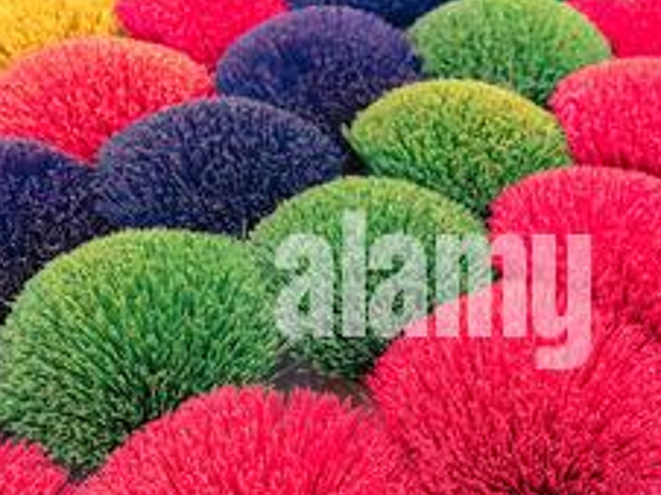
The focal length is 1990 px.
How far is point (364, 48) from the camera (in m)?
3.61
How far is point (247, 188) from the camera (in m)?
3.20
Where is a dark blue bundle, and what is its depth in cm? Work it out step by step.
Position in the image: (212, 165)
Edge pixels: (97, 183), (337, 147)
Apparent size = sqrt((337 - 97)^2 + (183 - 147)^2) = 243 px
Actual size: about 39.0 cm
Distance from the camera = focal length * actual size / apparent size = 1990 * 39.0 / 243 = 319.4 cm
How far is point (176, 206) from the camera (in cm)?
317.0
